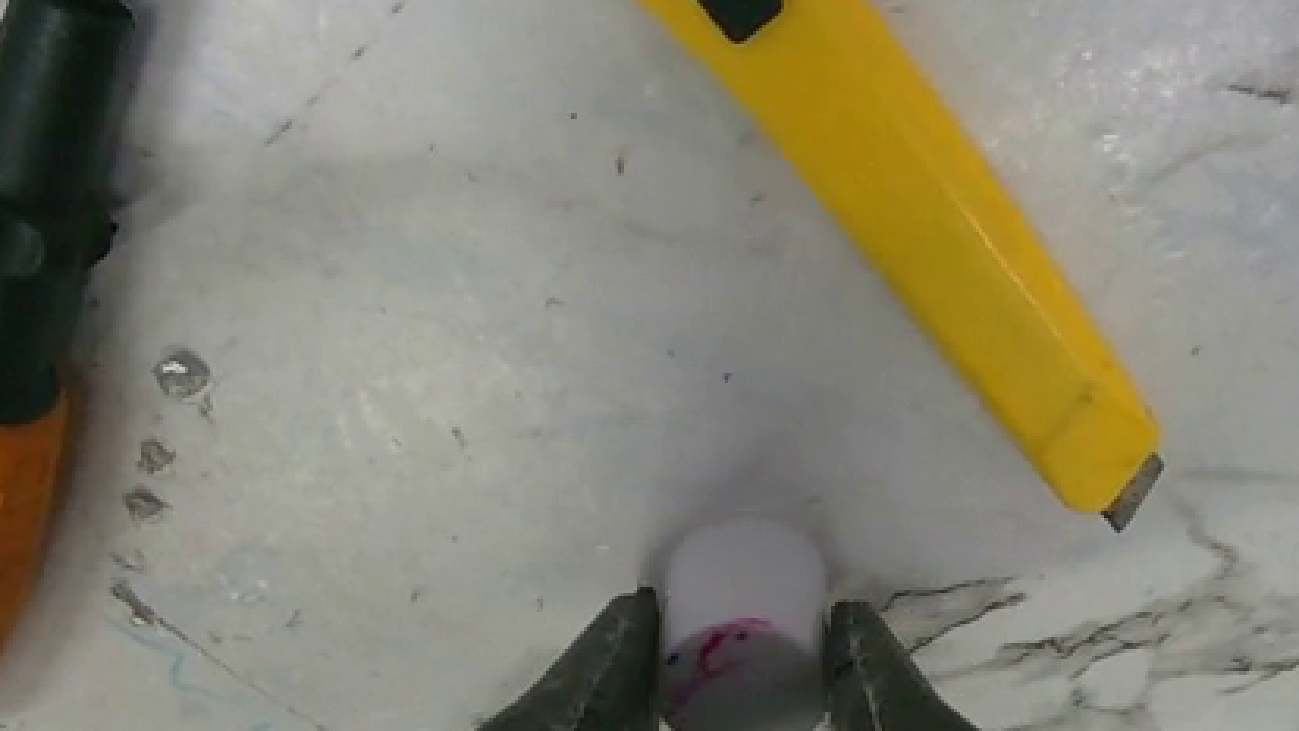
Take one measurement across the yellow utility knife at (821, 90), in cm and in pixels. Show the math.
Actual size ≈ 1.4 cm
Edges: (766, 131), (892, 38)
Size in the image = √((892 - 766)² + (131 - 38)²) = 157 px
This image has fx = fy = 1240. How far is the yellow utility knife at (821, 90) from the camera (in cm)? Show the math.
Depth = focal length × actual size / size in the image = 1240 × 1.4 / 157 = 11.1 cm
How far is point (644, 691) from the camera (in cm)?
13.0
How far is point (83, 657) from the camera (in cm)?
16.0
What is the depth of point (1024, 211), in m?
0.13
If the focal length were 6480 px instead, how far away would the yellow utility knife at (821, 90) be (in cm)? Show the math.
Depth = focal length × actual size / size in the image = 6480 × 1.4 / 157 = 57.8 cm
